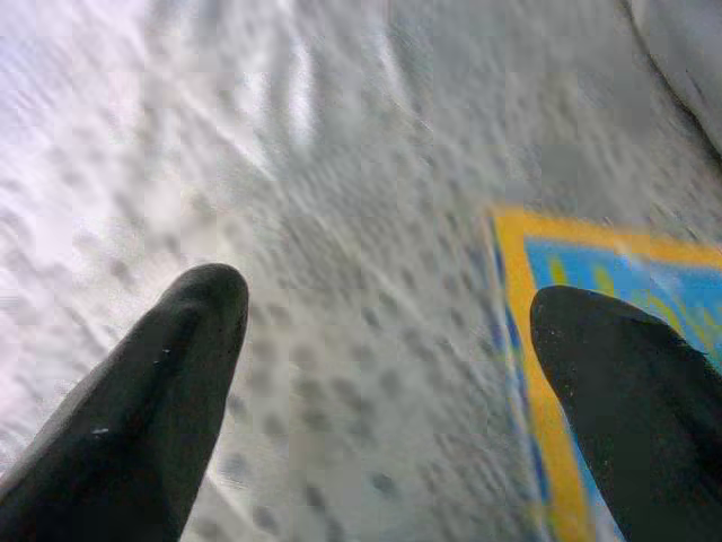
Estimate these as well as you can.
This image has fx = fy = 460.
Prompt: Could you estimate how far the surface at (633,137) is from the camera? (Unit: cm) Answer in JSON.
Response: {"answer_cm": 31.1}

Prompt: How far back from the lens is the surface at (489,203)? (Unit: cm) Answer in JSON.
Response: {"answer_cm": 24.6}

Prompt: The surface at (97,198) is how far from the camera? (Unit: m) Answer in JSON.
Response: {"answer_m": 0.200}

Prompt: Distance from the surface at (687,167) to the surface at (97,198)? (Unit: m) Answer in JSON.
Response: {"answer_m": 0.353}

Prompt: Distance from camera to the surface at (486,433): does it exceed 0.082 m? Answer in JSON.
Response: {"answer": true}

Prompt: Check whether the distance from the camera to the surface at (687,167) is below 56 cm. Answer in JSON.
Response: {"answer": true}

